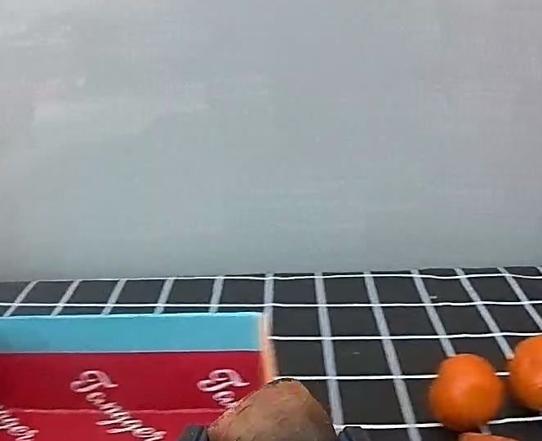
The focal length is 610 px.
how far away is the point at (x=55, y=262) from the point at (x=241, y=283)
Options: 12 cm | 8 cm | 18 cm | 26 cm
18 cm
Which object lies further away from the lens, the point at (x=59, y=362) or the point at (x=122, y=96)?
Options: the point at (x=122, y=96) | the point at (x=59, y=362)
the point at (x=122, y=96)
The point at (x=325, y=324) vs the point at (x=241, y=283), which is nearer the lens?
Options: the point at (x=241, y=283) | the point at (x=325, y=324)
the point at (x=325, y=324)
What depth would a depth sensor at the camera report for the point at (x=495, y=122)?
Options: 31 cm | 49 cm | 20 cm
49 cm
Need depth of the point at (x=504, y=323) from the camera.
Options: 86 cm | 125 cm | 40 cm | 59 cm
40 cm
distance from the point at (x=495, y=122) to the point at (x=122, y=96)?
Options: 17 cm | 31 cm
31 cm
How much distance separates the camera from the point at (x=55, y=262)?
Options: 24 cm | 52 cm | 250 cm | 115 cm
52 cm
